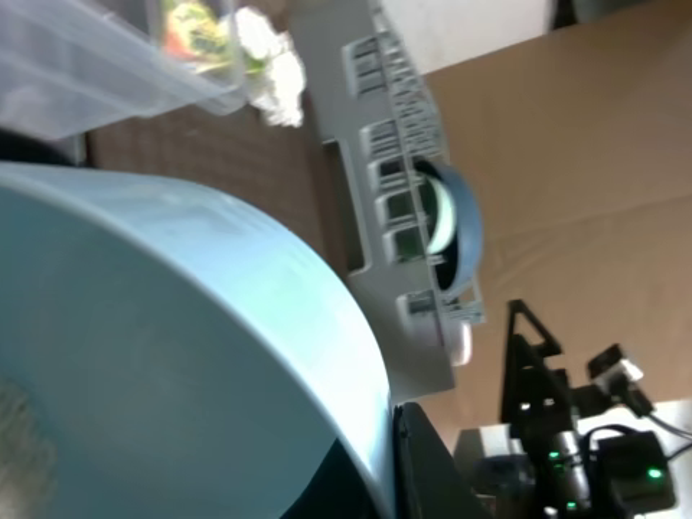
| farther one between the surface at [358, 467] and the surface at [607, 58] | the surface at [607, 58] |
| the surface at [254, 107] camera range | 412 mm |
| sensor-to-surface at [532, 111] distance | 1004 mm |
| the surface at [496, 255] or the surface at [663, 475] farther away | the surface at [496, 255] |
| depth reading for the surface at [583, 407] | 432 mm |
